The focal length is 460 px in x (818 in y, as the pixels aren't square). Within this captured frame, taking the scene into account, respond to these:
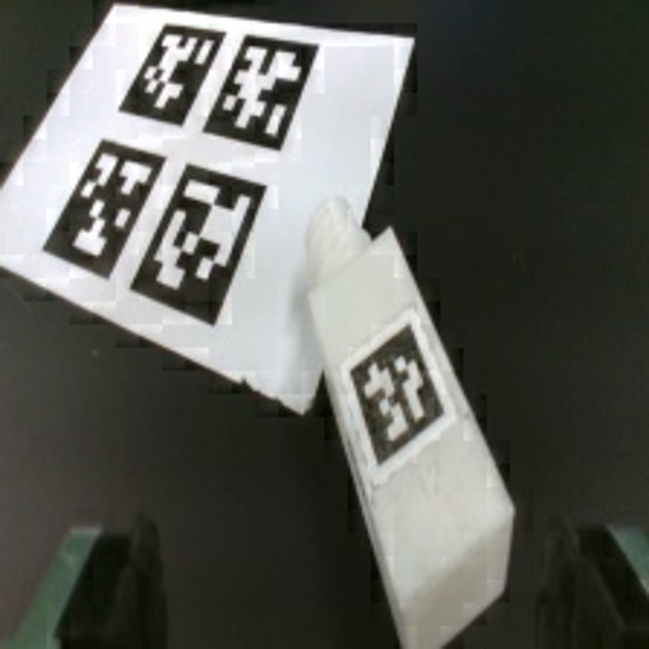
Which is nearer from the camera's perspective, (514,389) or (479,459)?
(479,459)

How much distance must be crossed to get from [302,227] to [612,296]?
11.9 cm

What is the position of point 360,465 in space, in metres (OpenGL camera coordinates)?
(0.008, -0.022, -0.121)

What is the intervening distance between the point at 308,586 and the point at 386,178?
0.106 meters

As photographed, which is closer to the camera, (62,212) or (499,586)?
(499,586)

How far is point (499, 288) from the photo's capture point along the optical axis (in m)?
0.169

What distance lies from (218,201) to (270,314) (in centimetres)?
5.3

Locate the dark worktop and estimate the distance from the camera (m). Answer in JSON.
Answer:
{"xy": [551, 175], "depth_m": 0.183}

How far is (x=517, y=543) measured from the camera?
0.135 metres

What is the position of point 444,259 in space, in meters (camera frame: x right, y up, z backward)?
(0.045, 0.013, -0.179)

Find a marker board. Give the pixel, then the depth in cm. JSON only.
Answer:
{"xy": [189, 175], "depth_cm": 23.1}

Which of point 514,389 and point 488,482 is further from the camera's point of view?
point 514,389

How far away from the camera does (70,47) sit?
308 millimetres

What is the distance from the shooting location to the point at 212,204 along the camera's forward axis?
0.219m

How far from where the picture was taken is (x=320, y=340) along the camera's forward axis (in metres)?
0.140

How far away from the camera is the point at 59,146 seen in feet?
0.871

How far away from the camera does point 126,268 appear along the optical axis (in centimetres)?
21.5

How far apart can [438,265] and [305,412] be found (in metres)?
0.061

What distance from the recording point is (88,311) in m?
0.210

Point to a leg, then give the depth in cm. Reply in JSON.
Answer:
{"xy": [398, 412], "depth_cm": 12.4}
